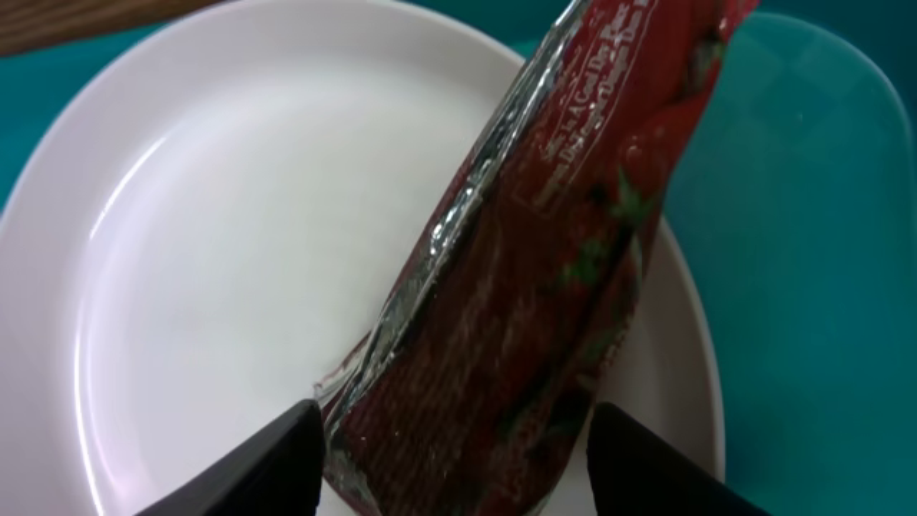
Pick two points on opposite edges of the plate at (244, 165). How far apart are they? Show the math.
Physical span ≈ 10.1 cm
Edges: (35, 154), (355, 339)
Span in pixels = √((355 - 35)² + (339 - 154)²) = 370 px
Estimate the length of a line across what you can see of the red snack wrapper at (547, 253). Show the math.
Physical span ≈ 3.8 cm
Edges: (440, 204), (637, 295)
Span in pixels = √((637 - 440)² + (295 - 204)²) = 217 px
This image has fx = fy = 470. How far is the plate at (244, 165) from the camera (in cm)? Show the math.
Depth = focal length × physical span / span in pixels = 470 × 10.1 / 370 = 12.8 cm
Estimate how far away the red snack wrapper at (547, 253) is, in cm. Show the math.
Depth = focal length × physical span / span in pixels = 470 × 3.8 / 217 = 8.2 cm
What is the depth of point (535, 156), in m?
0.073
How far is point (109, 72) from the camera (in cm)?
11.7
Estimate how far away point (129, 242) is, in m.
0.136
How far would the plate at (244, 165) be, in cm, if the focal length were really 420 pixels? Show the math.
Depth = focal length × physical span / span in pixels = 420 × 10.1 / 370 = 11.5 cm
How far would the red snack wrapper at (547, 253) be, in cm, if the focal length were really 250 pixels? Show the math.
Depth = focal length × physical span / span in pixels = 250 × 3.8 / 217 = 4.4 cm
